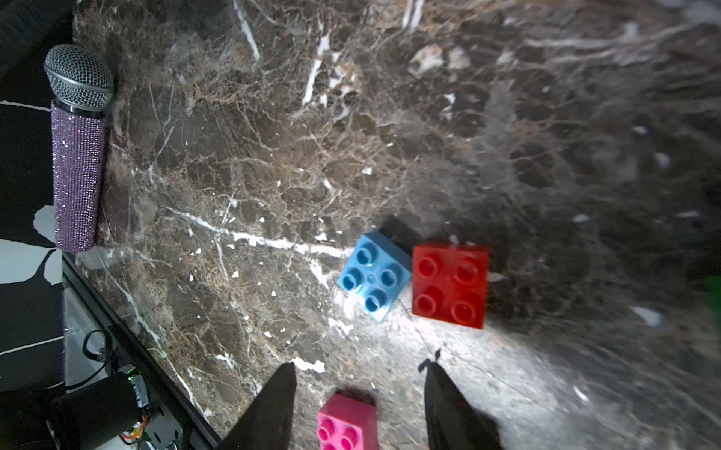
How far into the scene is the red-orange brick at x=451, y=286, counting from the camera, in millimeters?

about 113 millimeters

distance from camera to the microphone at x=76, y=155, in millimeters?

about 288 millimeters

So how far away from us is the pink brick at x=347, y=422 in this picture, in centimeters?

about 14.9 centimeters

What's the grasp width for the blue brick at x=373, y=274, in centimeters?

about 3.1 centimeters

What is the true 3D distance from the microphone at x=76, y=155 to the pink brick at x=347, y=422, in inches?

about 15.4 inches

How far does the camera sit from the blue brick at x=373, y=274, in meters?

about 0.131 meters

